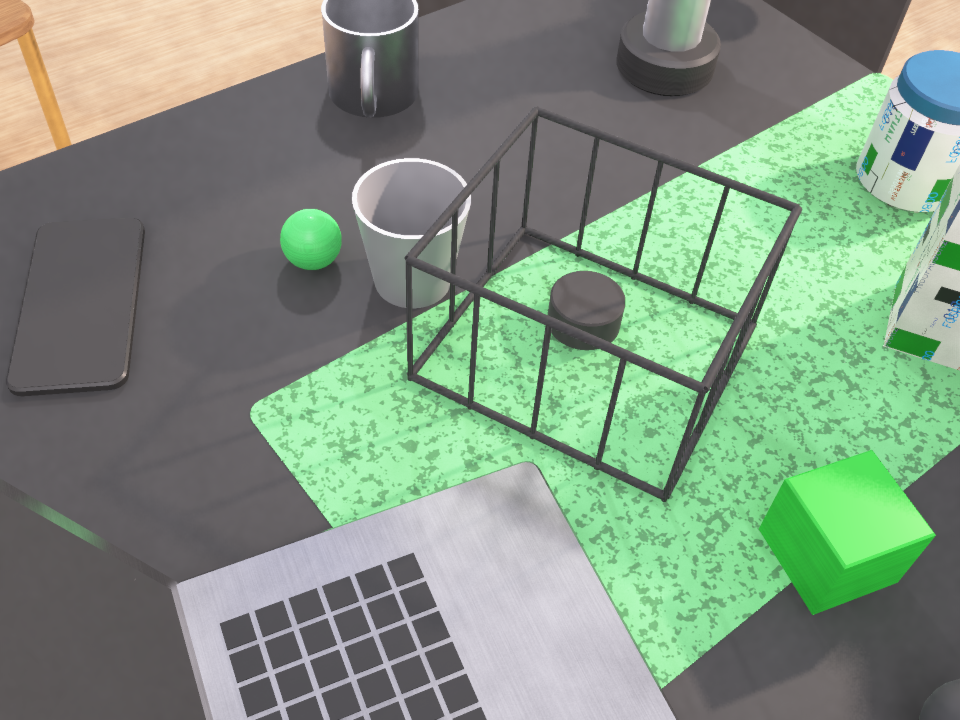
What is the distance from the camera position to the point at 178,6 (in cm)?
246.7

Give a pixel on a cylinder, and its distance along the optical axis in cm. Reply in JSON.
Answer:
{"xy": [587, 306], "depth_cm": 67.4}

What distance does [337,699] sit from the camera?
0.52 metres

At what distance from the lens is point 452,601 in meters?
0.55

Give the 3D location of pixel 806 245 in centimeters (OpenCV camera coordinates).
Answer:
(24.6, -8.6, 76.0)

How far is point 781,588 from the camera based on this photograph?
58.1 cm

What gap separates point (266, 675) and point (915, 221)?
0.58 meters

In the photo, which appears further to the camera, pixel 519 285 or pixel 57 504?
pixel 519 285

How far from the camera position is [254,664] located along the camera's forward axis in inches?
20.68

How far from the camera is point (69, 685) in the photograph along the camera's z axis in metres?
0.40

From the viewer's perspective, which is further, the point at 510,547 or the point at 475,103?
the point at 475,103

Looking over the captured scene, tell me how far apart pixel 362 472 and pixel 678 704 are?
22.6 centimetres

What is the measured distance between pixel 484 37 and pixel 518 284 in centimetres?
30.6

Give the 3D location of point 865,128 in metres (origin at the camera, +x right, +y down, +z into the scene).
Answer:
(0.326, -0.196, 0.852)

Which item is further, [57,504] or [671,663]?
[57,504]

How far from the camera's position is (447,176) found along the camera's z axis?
26.77 inches

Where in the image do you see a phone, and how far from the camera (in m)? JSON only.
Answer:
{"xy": [78, 308], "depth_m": 0.679}

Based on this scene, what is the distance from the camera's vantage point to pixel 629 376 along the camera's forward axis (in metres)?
0.67

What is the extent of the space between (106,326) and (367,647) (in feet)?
0.95
